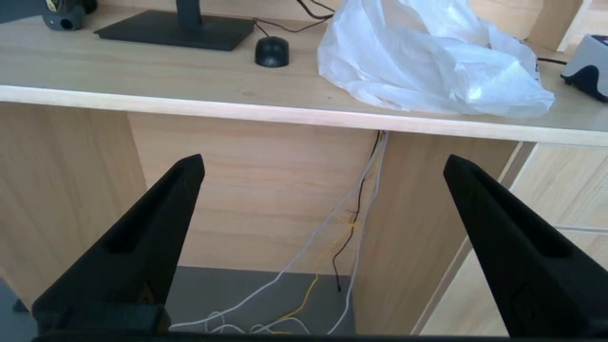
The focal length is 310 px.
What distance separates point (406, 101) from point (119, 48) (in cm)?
43.3

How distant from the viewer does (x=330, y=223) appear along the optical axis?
3.434 ft

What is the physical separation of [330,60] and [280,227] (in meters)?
0.75

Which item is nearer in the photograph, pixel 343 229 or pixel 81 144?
pixel 81 144

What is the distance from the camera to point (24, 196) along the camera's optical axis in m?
0.58

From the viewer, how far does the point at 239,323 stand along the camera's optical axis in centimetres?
105.9

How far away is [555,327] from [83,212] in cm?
88.1

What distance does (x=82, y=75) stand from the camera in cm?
38.3

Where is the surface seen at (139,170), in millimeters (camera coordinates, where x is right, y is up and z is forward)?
(-480, 21, 940)

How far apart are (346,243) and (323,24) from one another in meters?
0.71

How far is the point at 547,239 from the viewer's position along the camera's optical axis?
0.08 metres

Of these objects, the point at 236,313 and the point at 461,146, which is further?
the point at 236,313

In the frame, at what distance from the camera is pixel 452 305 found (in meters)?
0.54

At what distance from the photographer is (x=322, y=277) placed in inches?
46.24

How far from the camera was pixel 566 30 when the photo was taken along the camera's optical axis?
622 mm

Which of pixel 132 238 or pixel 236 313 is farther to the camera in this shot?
pixel 236 313

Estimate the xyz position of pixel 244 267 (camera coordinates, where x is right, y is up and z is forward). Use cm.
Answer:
(-20.7, -35.4, 121.6)
